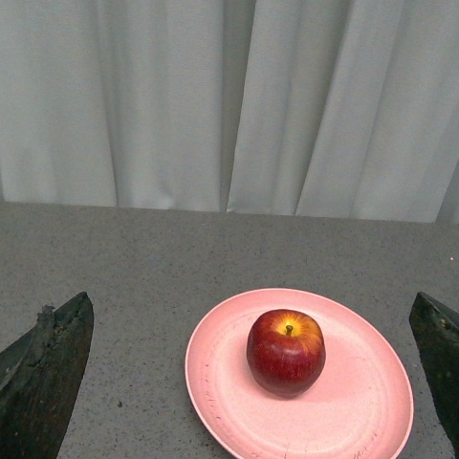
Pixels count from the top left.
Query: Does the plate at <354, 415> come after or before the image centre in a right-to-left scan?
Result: before
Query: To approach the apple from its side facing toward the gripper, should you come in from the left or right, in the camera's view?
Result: left
